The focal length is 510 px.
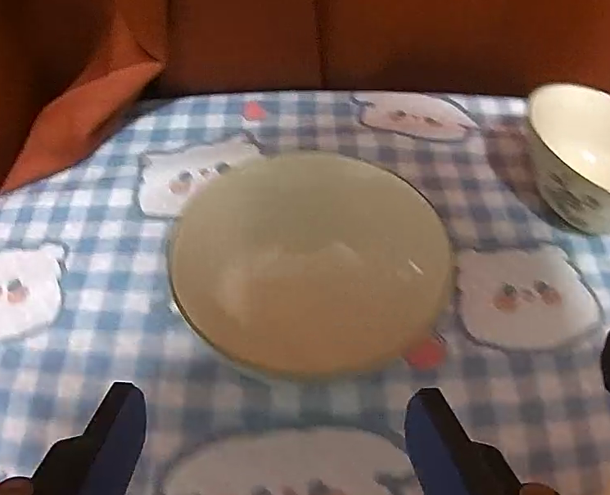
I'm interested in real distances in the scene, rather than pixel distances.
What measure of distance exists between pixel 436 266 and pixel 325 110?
220mm

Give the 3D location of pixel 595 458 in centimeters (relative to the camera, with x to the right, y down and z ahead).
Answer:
(15.6, 10.9, 21.8)

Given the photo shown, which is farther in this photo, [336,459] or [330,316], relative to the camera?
[330,316]

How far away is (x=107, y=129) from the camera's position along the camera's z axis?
1.192 ft

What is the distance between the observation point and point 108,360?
0.828 ft

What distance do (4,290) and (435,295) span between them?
0.838 ft

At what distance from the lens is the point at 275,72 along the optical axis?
15.58 inches

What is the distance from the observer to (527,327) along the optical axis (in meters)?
0.270

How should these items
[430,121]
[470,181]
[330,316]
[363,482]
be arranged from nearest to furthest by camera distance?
[363,482] → [330,316] → [470,181] → [430,121]

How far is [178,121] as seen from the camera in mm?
385

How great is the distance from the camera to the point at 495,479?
7.8 cm

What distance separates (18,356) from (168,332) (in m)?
0.092

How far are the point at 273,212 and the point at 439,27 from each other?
233 millimetres

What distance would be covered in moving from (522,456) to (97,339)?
23.6 cm

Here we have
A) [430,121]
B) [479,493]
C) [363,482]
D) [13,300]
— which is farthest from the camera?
[430,121]

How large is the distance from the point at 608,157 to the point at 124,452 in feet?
1.193

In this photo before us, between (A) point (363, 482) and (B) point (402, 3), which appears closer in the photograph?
(A) point (363, 482)

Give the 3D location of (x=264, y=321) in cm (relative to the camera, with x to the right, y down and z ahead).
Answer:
(-2.0, 3.6, 24.6)

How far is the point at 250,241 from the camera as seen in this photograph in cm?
25.2

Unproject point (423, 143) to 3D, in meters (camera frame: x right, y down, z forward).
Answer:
(0.091, -0.079, 0.372)

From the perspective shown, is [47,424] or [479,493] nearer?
[479,493]

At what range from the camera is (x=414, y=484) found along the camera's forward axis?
214 millimetres

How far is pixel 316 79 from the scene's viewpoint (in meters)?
0.406
